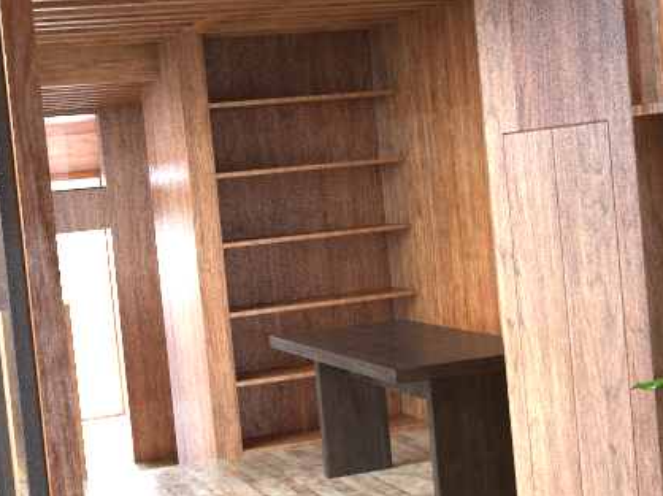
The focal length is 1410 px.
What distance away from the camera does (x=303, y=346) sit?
21.0ft

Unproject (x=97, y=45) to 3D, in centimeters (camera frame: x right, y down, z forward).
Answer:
(-127, -110, 761)

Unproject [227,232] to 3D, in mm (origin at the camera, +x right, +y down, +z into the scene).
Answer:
(-592, -90, 7994)

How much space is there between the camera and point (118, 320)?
1000 cm

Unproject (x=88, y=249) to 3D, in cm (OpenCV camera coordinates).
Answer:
(-209, 1, 1206)

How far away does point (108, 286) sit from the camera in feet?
39.8

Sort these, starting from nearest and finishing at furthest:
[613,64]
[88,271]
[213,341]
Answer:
[613,64]
[213,341]
[88,271]

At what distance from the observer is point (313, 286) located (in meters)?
8.17

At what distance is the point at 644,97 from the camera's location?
5.22 metres

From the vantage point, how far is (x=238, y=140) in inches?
315

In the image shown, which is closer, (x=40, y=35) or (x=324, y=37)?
(x=40, y=35)

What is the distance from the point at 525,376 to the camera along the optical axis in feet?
16.1

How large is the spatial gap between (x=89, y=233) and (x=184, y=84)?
481 centimetres

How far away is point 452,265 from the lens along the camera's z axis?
24.5 ft

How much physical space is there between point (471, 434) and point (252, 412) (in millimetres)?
2696

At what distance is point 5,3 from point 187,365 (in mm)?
3945

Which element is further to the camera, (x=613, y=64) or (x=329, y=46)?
(x=329, y=46)

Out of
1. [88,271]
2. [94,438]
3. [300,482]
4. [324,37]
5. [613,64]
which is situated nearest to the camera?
[613,64]

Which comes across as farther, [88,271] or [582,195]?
[88,271]

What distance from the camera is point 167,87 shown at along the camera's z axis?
7752 mm

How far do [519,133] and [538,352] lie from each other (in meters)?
0.75

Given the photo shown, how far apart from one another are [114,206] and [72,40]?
2.76m

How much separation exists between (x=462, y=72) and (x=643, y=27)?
76.7 inches
